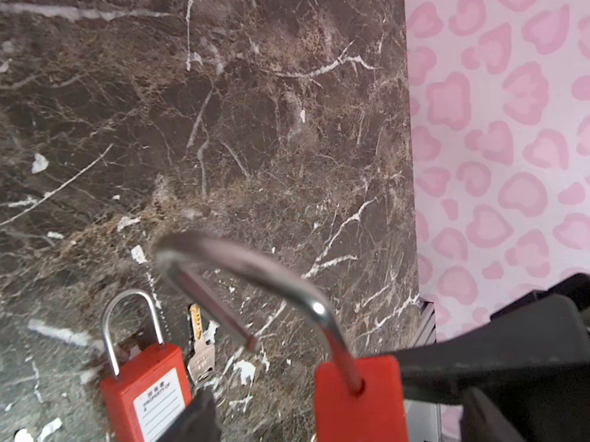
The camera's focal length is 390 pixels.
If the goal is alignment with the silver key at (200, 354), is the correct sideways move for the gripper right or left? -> Left.
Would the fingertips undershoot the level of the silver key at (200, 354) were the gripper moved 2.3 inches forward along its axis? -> Yes.
